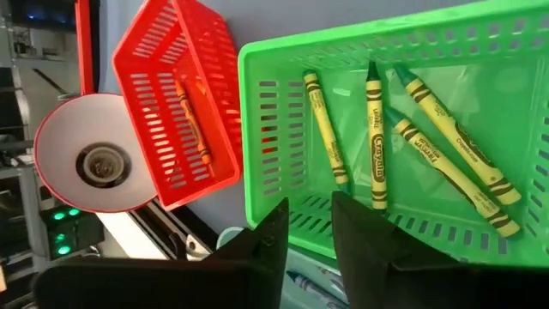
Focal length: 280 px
From the lens, point <516, 62> is about 13 centimetres away.
The distance from the camera to point <270, 131> is 18 centimetres.
The camera sees point <9, 196> at a depth of 229 centimetres.
Along the camera's viewing axis, point <219, 196> is 29 centimetres out.
Point <204, 245> is at a depth of 29 centimetres.
The distance from the camera to point <418, 28> is 10 centimetres.
